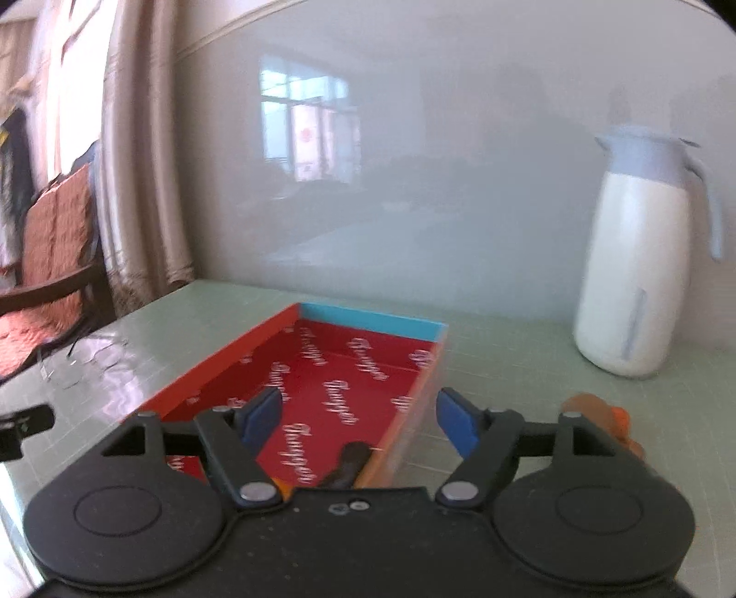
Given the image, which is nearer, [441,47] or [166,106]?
[441,47]

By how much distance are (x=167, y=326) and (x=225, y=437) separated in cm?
45.9

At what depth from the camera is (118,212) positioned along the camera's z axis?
22.01 inches

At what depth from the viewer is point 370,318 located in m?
0.344

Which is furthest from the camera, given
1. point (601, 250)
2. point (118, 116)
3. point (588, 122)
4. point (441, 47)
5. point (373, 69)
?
point (118, 116)

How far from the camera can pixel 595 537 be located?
0.037 m

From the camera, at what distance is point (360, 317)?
348 millimetres

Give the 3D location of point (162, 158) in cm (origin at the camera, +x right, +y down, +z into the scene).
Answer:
(-40.4, -31.4, 56.5)

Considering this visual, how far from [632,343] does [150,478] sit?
0.386 meters

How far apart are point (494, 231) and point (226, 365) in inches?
14.35

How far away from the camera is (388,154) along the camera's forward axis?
0.454m

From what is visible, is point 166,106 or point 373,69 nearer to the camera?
point 373,69

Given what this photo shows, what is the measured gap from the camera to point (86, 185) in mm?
641

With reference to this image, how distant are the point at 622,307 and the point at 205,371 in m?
0.395

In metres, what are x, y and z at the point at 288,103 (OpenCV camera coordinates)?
(-0.119, -0.349, 0.489)

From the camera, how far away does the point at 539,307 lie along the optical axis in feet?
1.410

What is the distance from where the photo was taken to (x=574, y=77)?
0.294 meters

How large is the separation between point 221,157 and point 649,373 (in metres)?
0.764

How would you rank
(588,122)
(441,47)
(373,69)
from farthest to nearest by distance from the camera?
(373,69) → (441,47) → (588,122)

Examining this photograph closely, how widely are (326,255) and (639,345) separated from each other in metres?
0.468

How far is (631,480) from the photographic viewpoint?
48mm

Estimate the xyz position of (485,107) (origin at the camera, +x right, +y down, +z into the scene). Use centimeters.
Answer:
(16.4, -26.8, 36.8)
